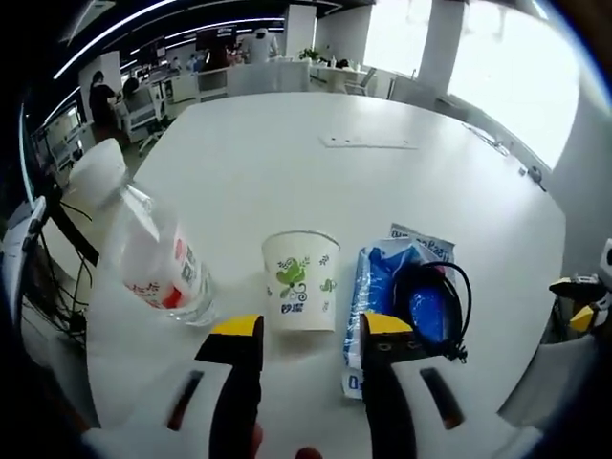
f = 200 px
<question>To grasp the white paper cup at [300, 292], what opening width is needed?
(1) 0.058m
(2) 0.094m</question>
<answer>1</answer>
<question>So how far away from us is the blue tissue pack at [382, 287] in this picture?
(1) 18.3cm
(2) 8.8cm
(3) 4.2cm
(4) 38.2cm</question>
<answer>1</answer>
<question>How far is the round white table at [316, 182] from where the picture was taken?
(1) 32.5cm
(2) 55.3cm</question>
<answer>1</answer>
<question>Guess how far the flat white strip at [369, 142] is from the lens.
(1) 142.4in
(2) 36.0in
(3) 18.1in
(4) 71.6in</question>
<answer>3</answer>
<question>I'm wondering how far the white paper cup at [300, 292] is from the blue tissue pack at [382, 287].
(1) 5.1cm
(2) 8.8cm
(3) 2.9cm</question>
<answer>2</answer>
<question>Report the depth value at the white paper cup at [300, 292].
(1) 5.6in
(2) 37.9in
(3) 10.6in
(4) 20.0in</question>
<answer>1</answer>
